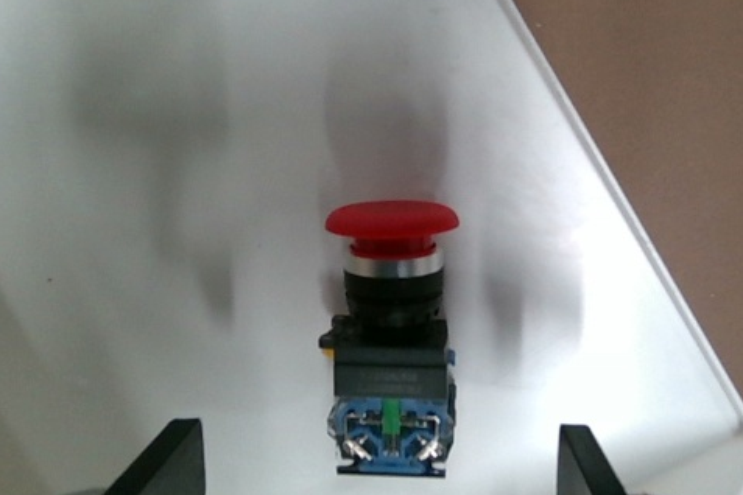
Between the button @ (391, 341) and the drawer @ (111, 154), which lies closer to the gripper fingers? the button
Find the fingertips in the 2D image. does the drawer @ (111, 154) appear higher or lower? higher
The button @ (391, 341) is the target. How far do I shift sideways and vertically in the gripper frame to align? right 0.1 cm, up 2.3 cm
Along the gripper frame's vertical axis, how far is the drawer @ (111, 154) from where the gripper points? up 7.6 cm
